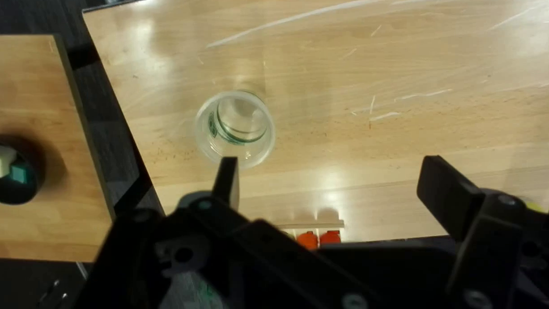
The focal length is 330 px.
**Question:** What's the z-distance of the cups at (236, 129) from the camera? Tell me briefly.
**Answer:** Approximately 51.4 cm.

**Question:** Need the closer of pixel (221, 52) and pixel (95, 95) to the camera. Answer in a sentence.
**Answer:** Pixel (221, 52) is the nearer one.

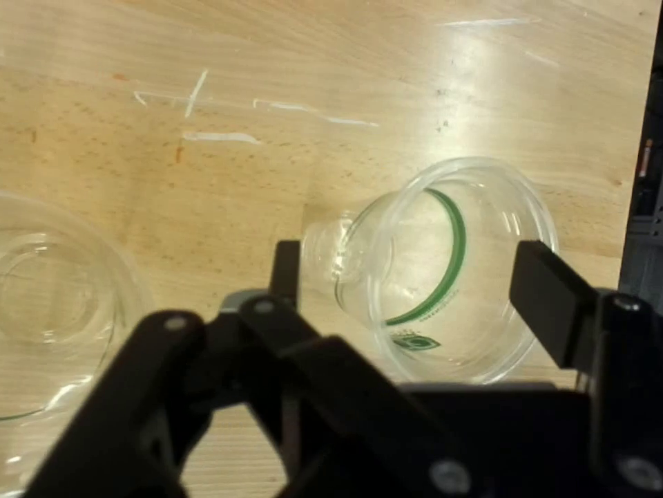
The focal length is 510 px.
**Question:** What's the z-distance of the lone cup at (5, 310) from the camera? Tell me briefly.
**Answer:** Approximately 24.2 cm.

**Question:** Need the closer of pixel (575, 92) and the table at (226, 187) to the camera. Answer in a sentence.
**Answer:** The table at (226, 187) is the nearer one.

